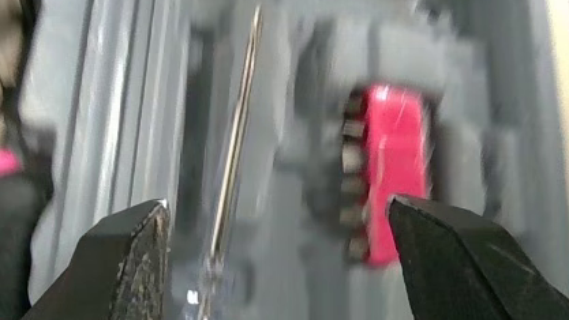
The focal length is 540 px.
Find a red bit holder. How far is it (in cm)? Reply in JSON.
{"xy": [385, 131], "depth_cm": 14.1}
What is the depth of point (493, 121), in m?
0.155
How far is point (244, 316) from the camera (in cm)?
13.1
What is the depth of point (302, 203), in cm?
14.1
